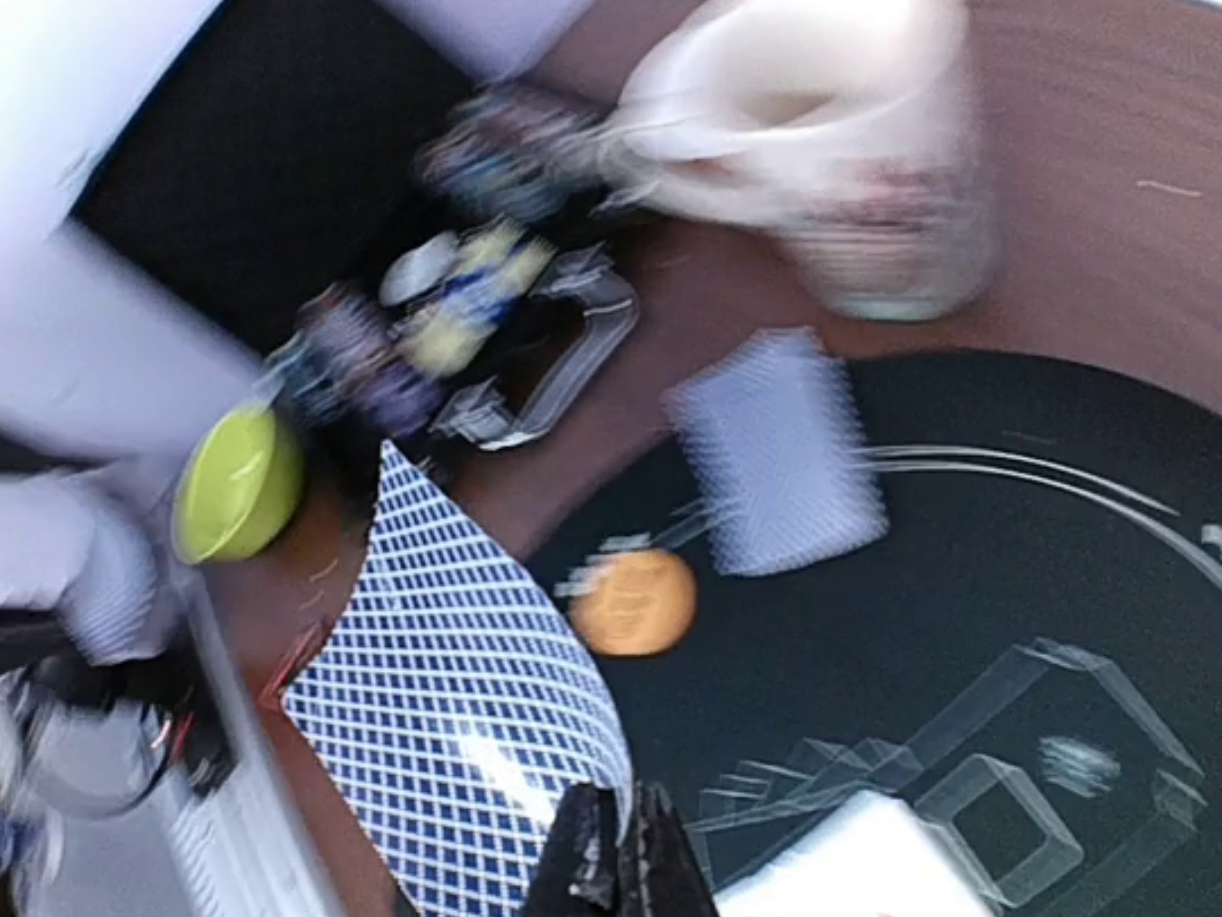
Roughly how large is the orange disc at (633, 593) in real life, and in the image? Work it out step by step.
Actual size ≈ 4.7 cm
Opposite edges: (633, 553), (633, 655)
Size in the image = 655 - 553 = 102 px
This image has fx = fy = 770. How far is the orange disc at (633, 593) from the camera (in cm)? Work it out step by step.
Depth = focal length × actual size / size in the image = 770 × 4.7 / 102 = 35.5 cm
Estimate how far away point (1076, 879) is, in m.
0.198
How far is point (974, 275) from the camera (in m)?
0.303
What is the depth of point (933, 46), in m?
0.211
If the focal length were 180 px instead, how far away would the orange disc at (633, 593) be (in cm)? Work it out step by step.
Depth = focal length × actual size / size in the image = 180 × 4.7 / 102 = 8.3 cm
